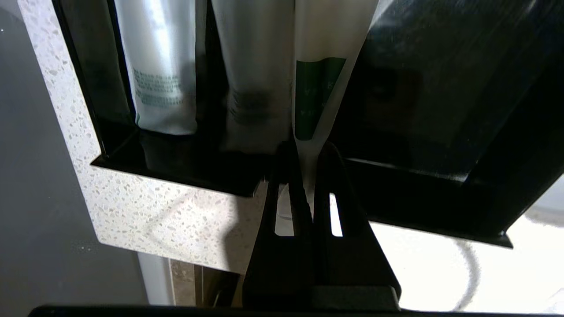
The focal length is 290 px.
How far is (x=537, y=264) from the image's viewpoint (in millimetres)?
208

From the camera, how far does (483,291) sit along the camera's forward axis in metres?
0.233

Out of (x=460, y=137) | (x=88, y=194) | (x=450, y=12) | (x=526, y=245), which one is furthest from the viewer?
(x=88, y=194)

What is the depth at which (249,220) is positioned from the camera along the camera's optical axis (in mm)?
225

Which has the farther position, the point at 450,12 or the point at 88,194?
the point at 88,194

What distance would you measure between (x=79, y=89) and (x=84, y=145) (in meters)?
0.045

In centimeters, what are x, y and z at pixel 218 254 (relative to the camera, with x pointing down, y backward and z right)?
(8.2, -25.5, -5.6)

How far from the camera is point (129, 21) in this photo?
12.1 centimetres

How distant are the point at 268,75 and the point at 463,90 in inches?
3.95

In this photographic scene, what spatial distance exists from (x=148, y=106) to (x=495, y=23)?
168 mm

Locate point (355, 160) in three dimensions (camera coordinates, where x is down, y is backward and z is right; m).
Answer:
(-0.001, -0.179, 0.046)

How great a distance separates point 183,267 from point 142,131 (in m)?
0.638

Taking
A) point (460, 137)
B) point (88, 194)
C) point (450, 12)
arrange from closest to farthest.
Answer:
point (450, 12)
point (460, 137)
point (88, 194)

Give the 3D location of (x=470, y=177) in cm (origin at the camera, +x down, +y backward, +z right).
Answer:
(0.9, -16.7, 11.0)

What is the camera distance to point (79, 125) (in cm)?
19.3

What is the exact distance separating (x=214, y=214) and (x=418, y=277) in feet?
0.569

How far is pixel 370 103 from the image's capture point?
0.160m

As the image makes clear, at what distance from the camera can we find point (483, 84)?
14.4 cm

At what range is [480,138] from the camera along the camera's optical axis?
0.159 meters

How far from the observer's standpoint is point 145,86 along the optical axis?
0.140 m

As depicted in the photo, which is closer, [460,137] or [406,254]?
[460,137]

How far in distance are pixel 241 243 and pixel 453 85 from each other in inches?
7.40

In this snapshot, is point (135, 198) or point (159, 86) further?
point (135, 198)
